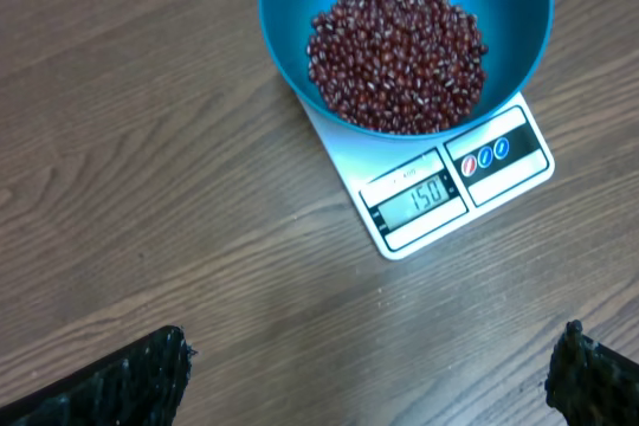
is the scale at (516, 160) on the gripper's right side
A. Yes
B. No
A
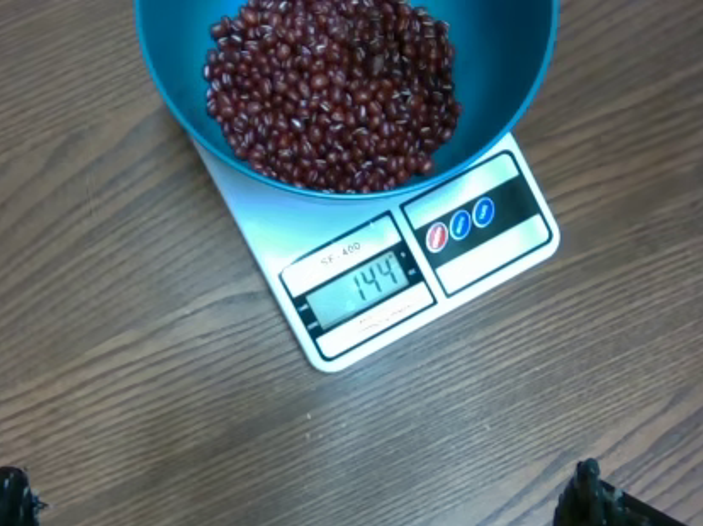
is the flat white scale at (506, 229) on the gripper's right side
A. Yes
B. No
A
